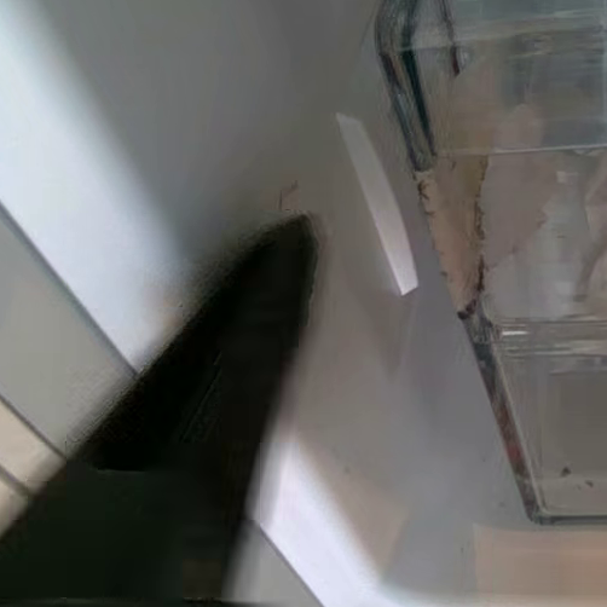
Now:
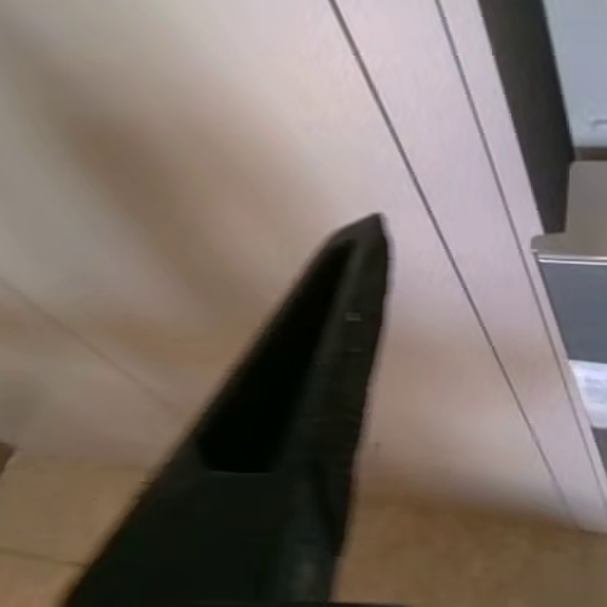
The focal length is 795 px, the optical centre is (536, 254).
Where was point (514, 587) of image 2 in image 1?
out of view
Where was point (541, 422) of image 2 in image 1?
out of view
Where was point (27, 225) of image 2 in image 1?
out of view
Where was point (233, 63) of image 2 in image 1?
out of view
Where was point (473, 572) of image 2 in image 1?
out of view
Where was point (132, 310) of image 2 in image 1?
out of view
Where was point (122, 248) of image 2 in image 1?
out of view
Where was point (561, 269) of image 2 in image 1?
out of view
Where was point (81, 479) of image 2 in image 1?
out of view
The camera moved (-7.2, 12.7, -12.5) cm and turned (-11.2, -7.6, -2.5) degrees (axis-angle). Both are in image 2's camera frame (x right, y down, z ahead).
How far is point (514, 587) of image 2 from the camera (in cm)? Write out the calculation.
Same point in image 1: out of view, so can't triangulate
Depth ≈ 102.5 cm
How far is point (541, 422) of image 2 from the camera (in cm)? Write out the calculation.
Same point in image 1: out of view, so can't triangulate
Depth ≈ 71.0 cm
